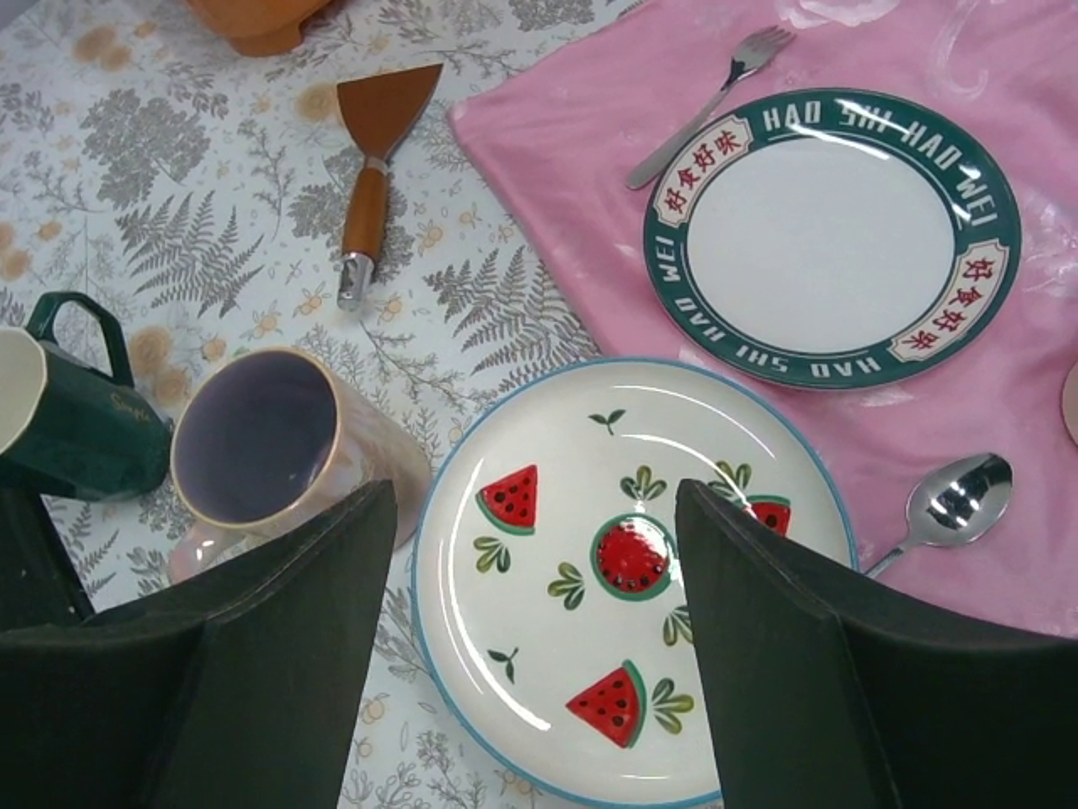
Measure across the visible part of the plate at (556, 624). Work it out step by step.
Actual size ≈ 20.3 cm
Edges: (504, 762), (724, 381)
Apparent size = √((724 - 504)² + (762 - 381)²) = 440 px
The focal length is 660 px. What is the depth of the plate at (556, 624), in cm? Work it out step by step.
Distance from the camera = focal length · actual size / apparent size = 660 · 20.3 / 440 = 30.4 cm
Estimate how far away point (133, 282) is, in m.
0.503
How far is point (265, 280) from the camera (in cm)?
47.6
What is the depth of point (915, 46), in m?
0.418
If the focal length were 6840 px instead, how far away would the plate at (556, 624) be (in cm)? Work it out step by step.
Distance from the camera = focal length · actual size / apparent size = 6840 · 20.3 / 440 = 315.6 cm
